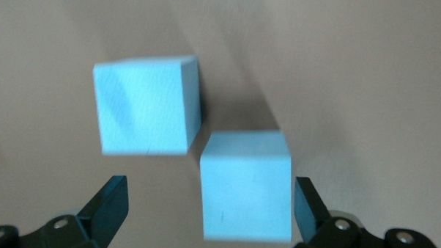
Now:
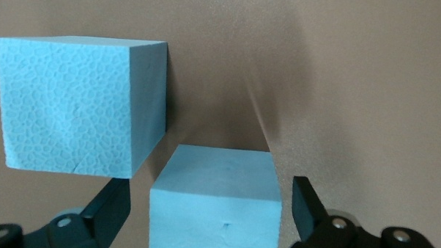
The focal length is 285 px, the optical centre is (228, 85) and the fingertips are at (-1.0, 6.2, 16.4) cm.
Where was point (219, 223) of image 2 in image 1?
[249, 178]
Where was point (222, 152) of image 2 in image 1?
[245, 134]
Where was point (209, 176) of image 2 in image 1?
[238, 149]
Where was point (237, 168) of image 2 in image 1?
[258, 142]
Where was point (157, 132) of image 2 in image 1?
[197, 124]
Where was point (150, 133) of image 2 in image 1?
[193, 124]
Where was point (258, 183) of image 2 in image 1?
[273, 150]
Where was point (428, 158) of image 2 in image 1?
[401, 123]
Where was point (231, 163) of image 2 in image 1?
[252, 140]
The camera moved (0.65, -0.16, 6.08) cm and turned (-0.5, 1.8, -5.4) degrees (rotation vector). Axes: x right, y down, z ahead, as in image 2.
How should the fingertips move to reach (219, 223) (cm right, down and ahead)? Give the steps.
In image 1: (249, 178)
Lens distortion: small
Corrected for the turn = (249, 178) rotated by (0.5, -1.8, 5.4) degrees = (231, 176)
Disparity in y = 176 - 223 = -47 px
Pixels from centre = 176 - 85 = 91 px
Depth = (focal length · move down - pixels from centre · move ahead) / disparity = (285 · (-0.16) - 91 · 6.08) / (-47) = (-45.6 - 553.28) / (-47) = -598.88 / (-47) = 12.7 cm
Right of the camera = (x - centre x) · depth / focal length = (219 - 228) · 12.7 / 285 = -0.4 cm
Down from the camera = (y - centre y) · depth / focal length = (223 - 85) · 12.7 / 285 = 6.1 cm
From the fingertips = (right, down, depth) - fingertips = (-0.4, 6.1, 12.7) - (-1.0, 6.2, 16.4) = (0.6, -0.1, -3.7) cm
Between the fingers? maybe
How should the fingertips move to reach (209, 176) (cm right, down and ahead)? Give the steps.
In image 1: (238, 149)
Lens distortion: small
Corrected for the turn = (238, 149) rotated by (0.5, -1.8, 5.4) degrees = (223, 147)
Disparity in y = 147 - 176 = -29 px
Pixels from centre = 147 - 85 = 62 px
Depth = (focal length · move down - pixels from centre · move ahead) / disparity = (285 · (-0.16) - 62 · 6.08) / (-29) = (-45.6 - 376.96) / (-29) = -422.56 / (-29) = 14.6 cm
Right of the camera = (x - centre x) · depth / focal length = (209 - 228) · 14.6 / 285 = -1.0 cm
Down from the camera = (y - centre y) · depth / focal length = (176 - 85) · 14.6 / 285 = 4.7 cm
From the fingertips = (right, down, depth) - fingertips = (-1.0, 4.7, 14.6) - (-1.0, 6.2, 16.4) = (0.0, -1.5, -1.8) cm
Between the fingers? maybe
